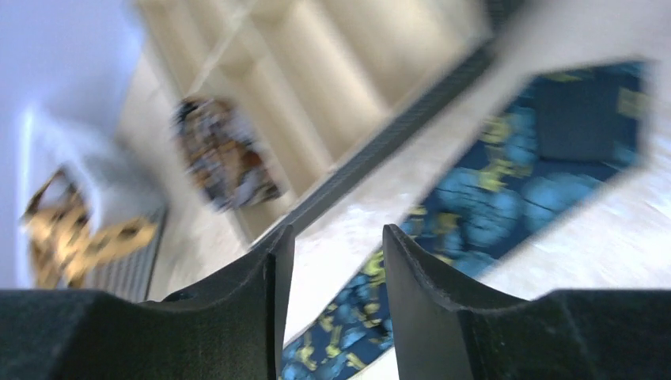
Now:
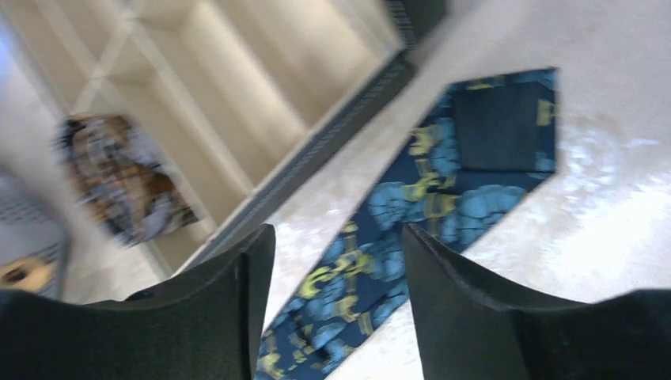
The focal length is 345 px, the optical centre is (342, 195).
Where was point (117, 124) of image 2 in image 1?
[220, 107]
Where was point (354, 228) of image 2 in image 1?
[423, 212]
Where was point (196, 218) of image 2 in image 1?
[278, 193]
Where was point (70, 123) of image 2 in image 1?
[185, 103]
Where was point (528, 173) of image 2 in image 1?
[606, 163]
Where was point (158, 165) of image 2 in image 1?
[250, 143]
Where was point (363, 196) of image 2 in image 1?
[435, 182]
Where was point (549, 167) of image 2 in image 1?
[629, 157]
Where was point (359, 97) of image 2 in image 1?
[439, 83]
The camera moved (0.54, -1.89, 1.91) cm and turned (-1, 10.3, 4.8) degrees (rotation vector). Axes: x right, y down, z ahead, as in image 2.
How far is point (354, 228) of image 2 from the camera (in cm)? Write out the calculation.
In image 1: (423, 212)
Lens distortion: small
With the camera's turn undone = (423, 212) rotated by (1, -10.3, -4.8) degrees = (360, 202)
Disparity in y = 202 − 228 = -26 px
Pixels from centre = 202 − 195 = 7 px
Depth = (focal length × move down − pixels from centre × move ahead) / disparity = (345 × (-1.89) − 7 × 1.91) / (-26) = (-652.05 − 13.37) / (-26) = -665.42 / (-26) = 25.6 cm
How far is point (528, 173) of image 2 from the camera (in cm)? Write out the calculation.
In image 1: (606, 163)
Lens distortion: small
With the camera's turn undone = (606, 163) rotated by (1, -10.3, -4.8) degrees = (516, 143)
Disparity in y = 143 − 173 = -30 px
Pixels from centre = 143 − 195 = -52 px
Depth = (focal length × move down − pixels from centre × move ahead) / disparity = (345 × (-1.89) − (-52) × 1.91) / (-30) = (-652.05 − (-99.32)) / (-30) = -552.73 / (-30) = 18.4 cm
